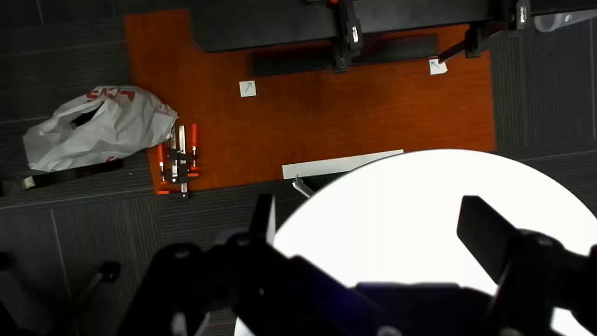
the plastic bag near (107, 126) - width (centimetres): 21
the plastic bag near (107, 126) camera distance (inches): 35
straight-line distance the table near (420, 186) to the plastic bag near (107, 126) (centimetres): 80
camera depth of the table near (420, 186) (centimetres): 48
